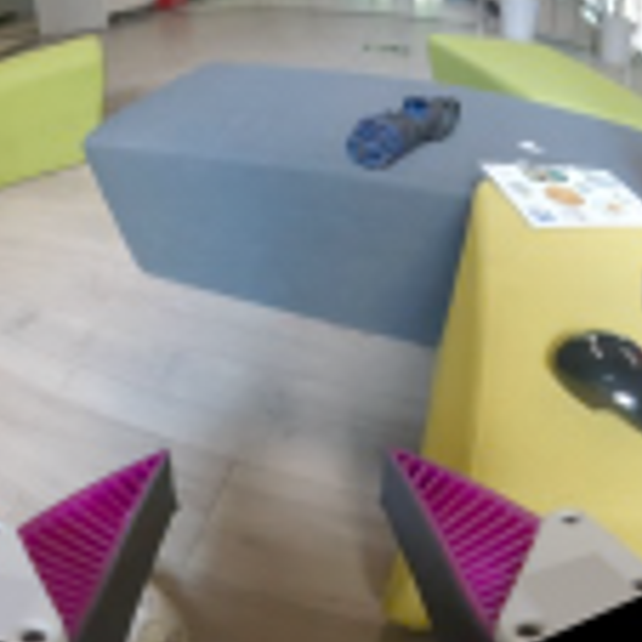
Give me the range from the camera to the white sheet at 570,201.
50.1 centimeters, roughly.
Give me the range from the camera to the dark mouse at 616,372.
29.1 centimeters, roughly.
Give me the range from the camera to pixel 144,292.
101.0 centimeters, roughly.
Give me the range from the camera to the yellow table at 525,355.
34.4 centimeters, roughly.
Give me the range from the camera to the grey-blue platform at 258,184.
71.5 centimeters, roughly.
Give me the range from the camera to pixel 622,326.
36.1 centimeters, roughly.
